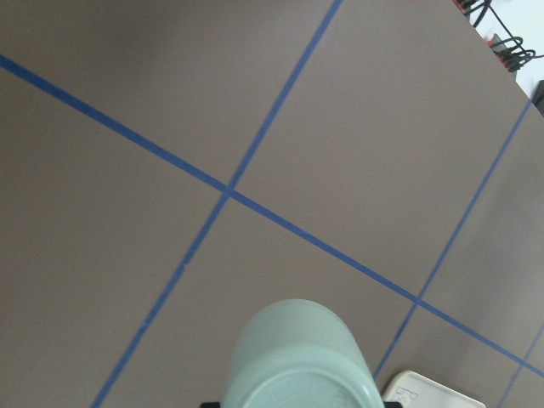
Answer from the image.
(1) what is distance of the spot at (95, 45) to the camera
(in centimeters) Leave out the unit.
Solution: 38.8
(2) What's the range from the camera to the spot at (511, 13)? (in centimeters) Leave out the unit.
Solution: 74.2
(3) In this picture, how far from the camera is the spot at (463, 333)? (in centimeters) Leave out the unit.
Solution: 73.1
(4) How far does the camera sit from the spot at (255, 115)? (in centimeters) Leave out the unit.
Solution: 47.2
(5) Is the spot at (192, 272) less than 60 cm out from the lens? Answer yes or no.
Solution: Yes
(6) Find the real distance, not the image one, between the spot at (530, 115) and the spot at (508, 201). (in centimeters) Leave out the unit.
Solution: 15.5
